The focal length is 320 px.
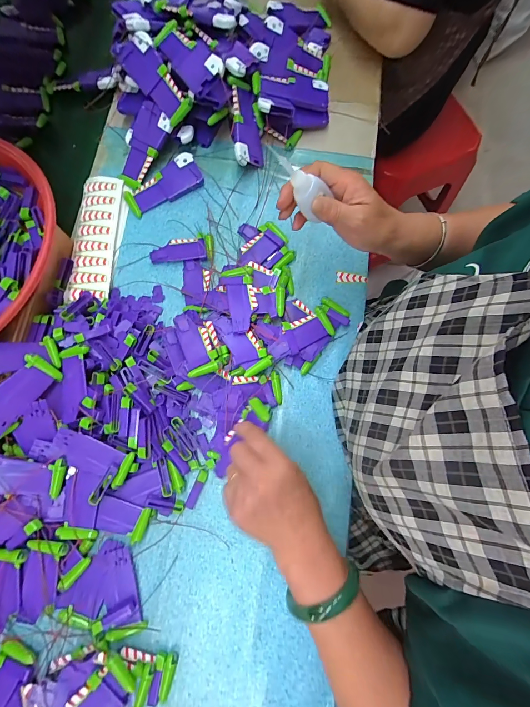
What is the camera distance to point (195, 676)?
1.157 feet

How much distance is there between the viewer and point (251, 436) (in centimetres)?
32.1

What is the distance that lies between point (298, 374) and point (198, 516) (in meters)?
0.217

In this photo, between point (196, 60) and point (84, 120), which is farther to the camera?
point (84, 120)

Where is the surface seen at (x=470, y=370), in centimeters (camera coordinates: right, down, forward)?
(15.6, 1.3, 24.4)

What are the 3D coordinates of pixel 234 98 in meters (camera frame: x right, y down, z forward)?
(-0.044, -0.371, 0.466)

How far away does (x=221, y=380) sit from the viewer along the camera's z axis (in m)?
0.410

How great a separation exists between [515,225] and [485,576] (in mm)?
297

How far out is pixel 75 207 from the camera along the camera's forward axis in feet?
1.776

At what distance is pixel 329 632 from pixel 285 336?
1.002 feet

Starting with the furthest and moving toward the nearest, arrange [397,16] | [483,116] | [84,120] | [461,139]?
[483,116] > [461,139] > [84,120] > [397,16]

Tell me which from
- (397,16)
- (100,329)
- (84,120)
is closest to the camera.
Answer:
(100,329)

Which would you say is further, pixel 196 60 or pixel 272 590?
pixel 196 60

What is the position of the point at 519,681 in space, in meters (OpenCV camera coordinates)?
(0.152, 0.196, 0.192)

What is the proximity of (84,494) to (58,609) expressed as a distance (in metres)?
0.132

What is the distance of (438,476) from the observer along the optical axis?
217mm

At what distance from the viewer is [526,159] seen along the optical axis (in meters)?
1.394

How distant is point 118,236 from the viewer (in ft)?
1.529

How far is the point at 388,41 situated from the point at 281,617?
81.5cm

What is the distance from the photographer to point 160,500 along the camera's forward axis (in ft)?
1.233

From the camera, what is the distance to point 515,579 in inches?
7.41

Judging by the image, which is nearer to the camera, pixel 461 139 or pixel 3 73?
pixel 3 73

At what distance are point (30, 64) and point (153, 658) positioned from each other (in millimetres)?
878
